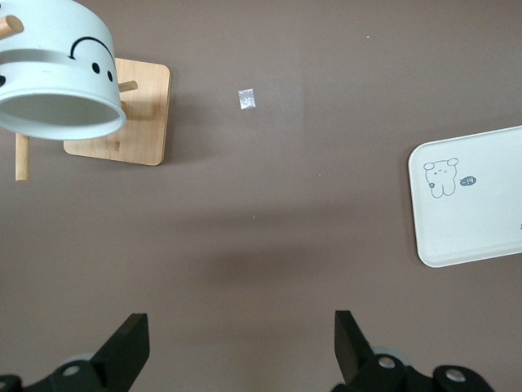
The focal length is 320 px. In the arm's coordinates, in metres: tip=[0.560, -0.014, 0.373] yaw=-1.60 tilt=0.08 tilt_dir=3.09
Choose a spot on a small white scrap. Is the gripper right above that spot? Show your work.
Small white scrap: pixel (246, 98)
Where the gripper would land: (257, 198)
Gap right in the picture ≈ -0.015 m
Gap up in the picture ≈ 0.164 m
Picture right, in the arm's axes = (cos(yaw), sin(yaw)) = (cos(-1.60), sin(-1.60)) = (-0.029, -1.000)
Picture up, in the arm's axes = (-sin(yaw), cos(yaw)) = (1.000, -0.029)
Move = gap right * picture right + gap up * picture up = -0.015 * (-0.029, -1.000) + 0.164 * (1.000, -0.029) = (0.164, 0.010) m
Goal = tip + move = (0.560, -0.014) + (0.164, 0.010) = (0.724, -0.004) m
Distance to move = sqrt(0.164^2 + 0.010^2) = 0.164 m
Lined up (within 0.02 m)? 0.164 >= 0.02, so no
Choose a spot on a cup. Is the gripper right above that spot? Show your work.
Cup: pixel (57, 81)
Where the gripper would land: (257, 198)
Gap right in the picture ≈ -0.135 m
Gap up in the picture ≈ 0.137 m
Picture right, in the arm's axes = (cos(yaw), sin(yaw)) = (cos(-1.60), sin(-1.60)) = (-0.029, -1.000)
Picture up, in the arm's axes = (-sin(yaw), cos(yaw)) = (1.000, -0.029)
Move = gap right * picture right + gap up * picture up = -0.135 * (-0.029, -1.000) + 0.137 * (1.000, -0.029) = (0.141, 0.131) m
Goal = tip + move = (0.560, -0.014) + (0.141, 0.131) = (0.701, 0.117) m
Distance to move = sqrt(0.141^2 + 0.131^2) = 0.192 m
Lined up (within 0.02 m)? 0.192 >= 0.02, so no
